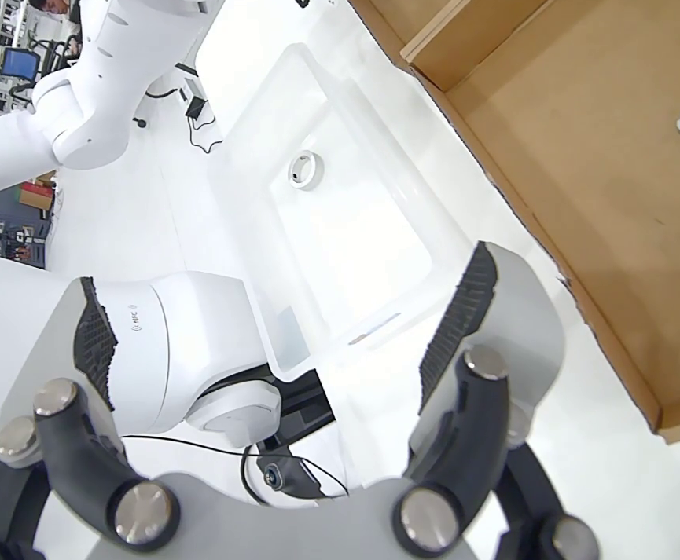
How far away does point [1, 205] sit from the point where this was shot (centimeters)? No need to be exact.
344 centimetres
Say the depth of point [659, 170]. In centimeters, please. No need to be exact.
27 centimetres
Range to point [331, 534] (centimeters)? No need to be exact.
6 centimetres
